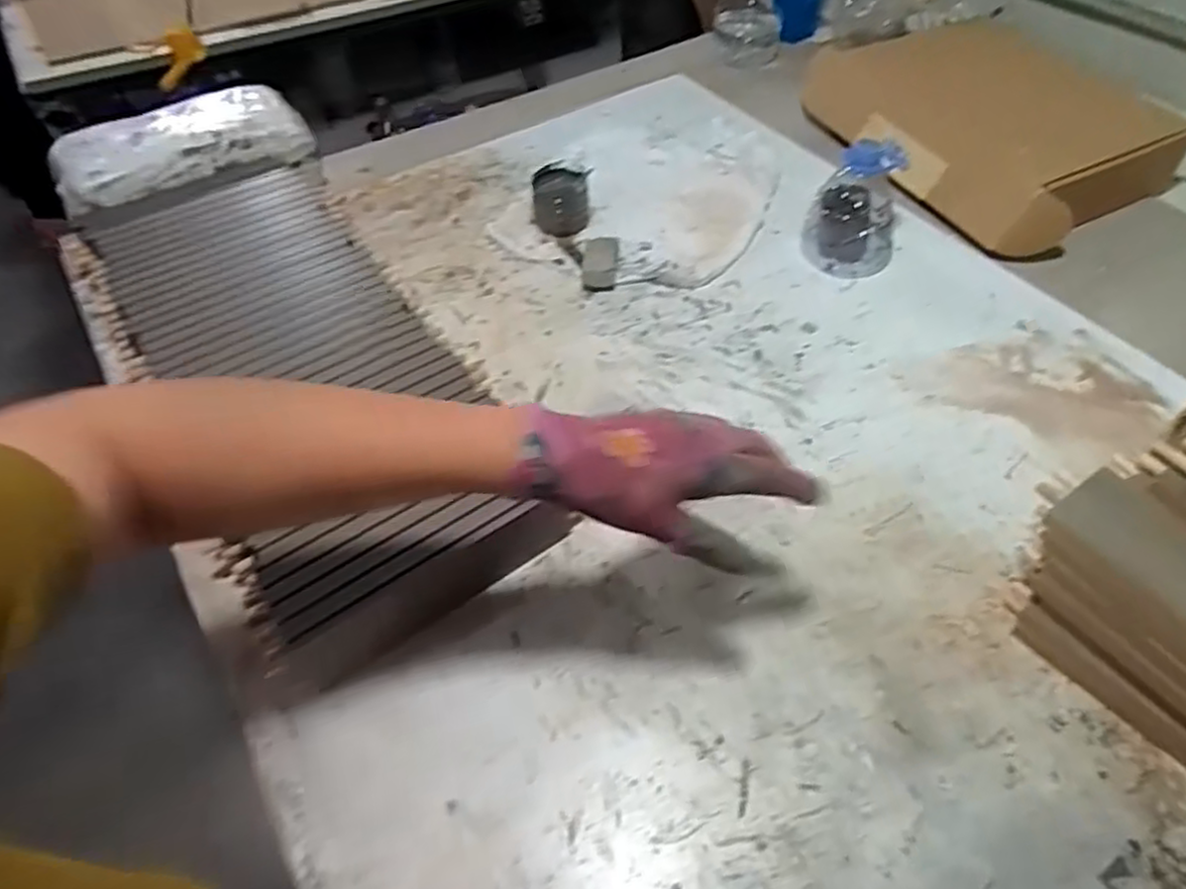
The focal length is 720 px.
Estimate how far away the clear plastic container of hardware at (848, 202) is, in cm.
76.6
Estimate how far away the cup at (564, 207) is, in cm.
83.2
